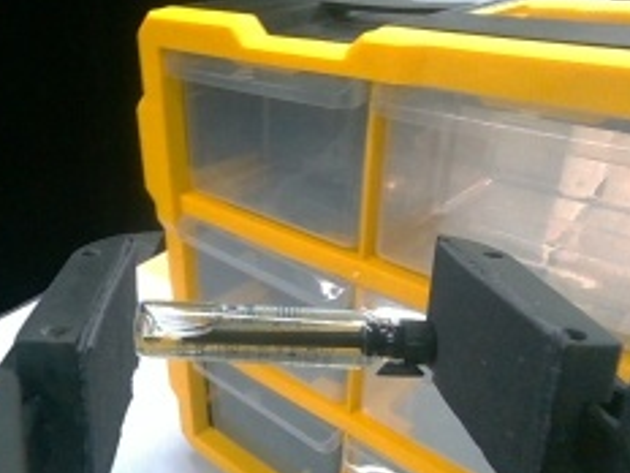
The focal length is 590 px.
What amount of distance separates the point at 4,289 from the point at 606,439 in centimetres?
134.9

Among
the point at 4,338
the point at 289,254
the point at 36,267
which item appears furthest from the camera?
the point at 36,267

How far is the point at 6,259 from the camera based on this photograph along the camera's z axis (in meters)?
1.192

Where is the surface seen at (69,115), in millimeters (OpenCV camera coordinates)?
(-538, -266, 1236)

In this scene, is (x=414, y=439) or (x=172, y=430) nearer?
(x=414, y=439)

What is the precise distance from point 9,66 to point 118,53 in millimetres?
277

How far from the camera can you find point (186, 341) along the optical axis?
84mm

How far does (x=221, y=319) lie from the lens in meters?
0.085

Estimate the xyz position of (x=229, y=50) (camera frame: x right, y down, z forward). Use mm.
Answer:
(-39, -83, 264)

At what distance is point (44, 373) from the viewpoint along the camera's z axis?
65mm

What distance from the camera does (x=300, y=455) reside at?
1.209 ft

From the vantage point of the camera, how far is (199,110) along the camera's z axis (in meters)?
0.309

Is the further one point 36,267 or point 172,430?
point 36,267

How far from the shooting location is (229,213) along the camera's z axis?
316 millimetres

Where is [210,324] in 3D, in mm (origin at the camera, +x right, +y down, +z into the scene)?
(-15, 13, 85)

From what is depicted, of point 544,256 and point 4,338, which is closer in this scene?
point 544,256

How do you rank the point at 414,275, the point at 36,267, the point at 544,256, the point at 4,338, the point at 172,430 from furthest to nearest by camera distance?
the point at 36,267, the point at 4,338, the point at 172,430, the point at 414,275, the point at 544,256

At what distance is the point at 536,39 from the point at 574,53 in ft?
0.062

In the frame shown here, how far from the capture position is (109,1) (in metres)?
1.272

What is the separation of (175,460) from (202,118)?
262mm

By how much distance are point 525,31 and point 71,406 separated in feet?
0.679

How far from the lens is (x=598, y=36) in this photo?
20.7 cm

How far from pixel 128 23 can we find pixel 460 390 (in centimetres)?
141.3
